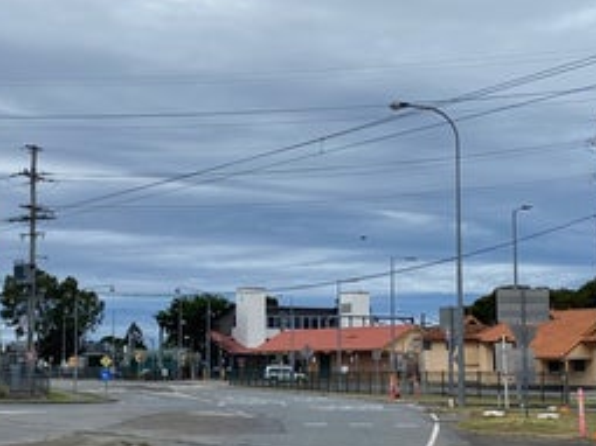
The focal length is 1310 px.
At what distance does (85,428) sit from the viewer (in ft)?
103

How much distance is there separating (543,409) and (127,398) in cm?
2494

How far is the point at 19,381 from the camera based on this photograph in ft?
203

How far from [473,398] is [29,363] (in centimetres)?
2050

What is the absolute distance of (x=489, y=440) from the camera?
95.4 feet

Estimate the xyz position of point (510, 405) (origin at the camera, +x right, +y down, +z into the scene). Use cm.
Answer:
(799, 690, 5010)

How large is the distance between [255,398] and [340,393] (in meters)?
11.4

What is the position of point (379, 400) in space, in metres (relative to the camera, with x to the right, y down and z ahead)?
(3.49, 7.66, 56.65)

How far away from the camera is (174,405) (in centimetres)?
5058

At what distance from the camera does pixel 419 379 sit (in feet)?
243

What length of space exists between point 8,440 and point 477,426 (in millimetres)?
13050

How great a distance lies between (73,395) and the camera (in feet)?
211

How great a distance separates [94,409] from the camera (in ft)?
148

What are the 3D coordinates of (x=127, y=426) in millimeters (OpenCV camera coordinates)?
(-4289, 5115, 32565)

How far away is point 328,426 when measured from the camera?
111ft

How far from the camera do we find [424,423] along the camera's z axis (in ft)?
118
